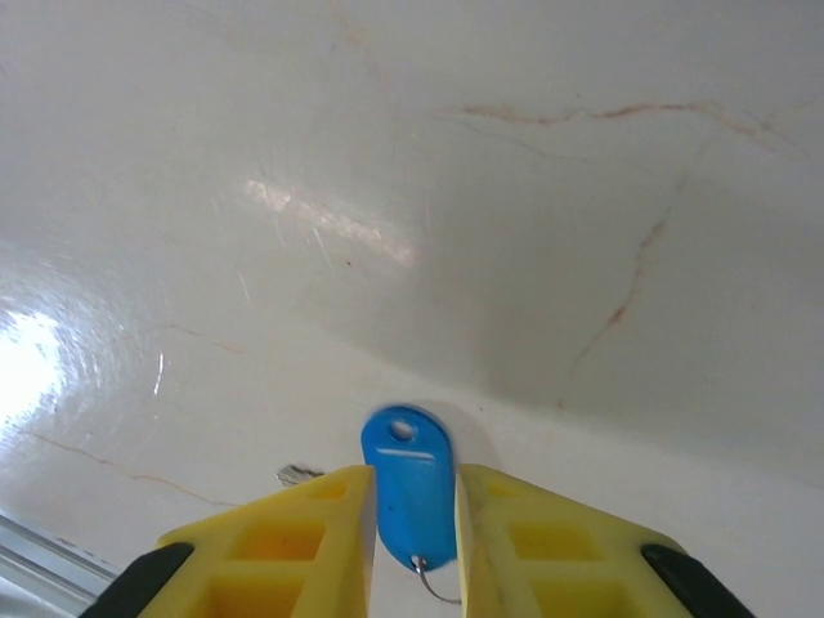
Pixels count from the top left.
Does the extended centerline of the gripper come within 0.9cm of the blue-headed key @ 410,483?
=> No.
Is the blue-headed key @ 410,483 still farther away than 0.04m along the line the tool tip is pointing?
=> No.
